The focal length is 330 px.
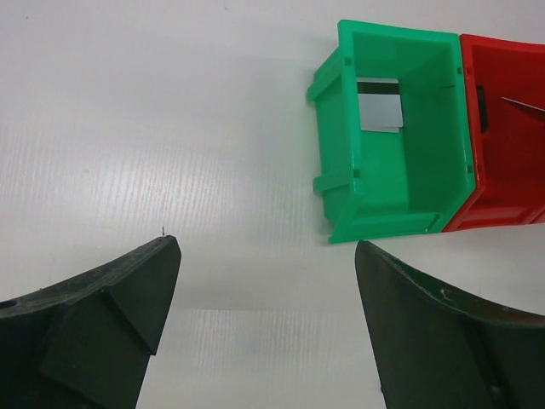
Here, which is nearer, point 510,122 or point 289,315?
point 289,315

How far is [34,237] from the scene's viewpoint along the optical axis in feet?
0.86

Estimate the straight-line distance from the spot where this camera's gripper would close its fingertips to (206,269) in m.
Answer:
0.16

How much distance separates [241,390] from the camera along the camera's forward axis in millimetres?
296

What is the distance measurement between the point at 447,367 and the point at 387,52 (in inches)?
11.79

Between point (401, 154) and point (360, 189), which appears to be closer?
point (360, 189)

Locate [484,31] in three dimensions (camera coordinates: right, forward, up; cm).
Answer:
(25.9, 40.9, 21.8)

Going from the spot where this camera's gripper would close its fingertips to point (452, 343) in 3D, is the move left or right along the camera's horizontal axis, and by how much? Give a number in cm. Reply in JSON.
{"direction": "right", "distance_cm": 4.0}

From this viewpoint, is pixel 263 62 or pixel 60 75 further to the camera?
pixel 263 62

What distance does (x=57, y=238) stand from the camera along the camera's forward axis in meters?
0.27

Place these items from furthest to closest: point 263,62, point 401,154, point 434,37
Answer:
1. point 401,154
2. point 263,62
3. point 434,37

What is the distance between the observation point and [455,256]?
0.37 m

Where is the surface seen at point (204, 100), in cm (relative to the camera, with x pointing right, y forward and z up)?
(-6.6, 30.7, 9.9)

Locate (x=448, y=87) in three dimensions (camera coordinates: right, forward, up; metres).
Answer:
(0.156, 0.299, 0.109)

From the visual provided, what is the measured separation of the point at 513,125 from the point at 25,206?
0.48 m

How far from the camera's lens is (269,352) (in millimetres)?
306

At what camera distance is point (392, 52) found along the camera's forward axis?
30.1cm

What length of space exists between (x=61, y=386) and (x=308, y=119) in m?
0.30

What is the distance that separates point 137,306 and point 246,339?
0.21 m

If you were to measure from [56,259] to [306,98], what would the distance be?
26.6 centimetres

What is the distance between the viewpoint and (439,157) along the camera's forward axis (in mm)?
313

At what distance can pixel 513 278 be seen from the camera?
1.286 feet

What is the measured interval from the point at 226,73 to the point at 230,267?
0.18 m

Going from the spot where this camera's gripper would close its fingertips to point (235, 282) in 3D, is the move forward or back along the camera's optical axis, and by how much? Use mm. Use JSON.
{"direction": "forward", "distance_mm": 153}

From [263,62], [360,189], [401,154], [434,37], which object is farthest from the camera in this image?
[401,154]

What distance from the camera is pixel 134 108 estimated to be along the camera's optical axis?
29.0cm

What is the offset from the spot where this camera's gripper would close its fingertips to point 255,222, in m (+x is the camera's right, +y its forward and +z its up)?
(-0.014, 0.162, 0.002)
